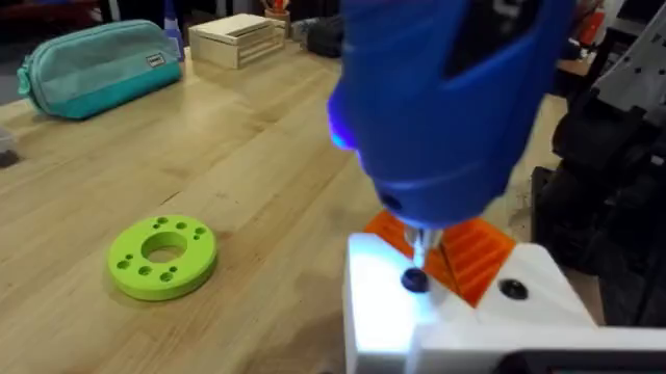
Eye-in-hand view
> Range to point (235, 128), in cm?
approx. 56.1 cm
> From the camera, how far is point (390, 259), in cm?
approx. 12.2 cm
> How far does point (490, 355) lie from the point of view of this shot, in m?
approx. 0.083 m
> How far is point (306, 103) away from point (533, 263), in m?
approx. 0.578 m
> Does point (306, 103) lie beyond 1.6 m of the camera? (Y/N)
N
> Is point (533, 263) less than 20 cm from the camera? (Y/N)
Y
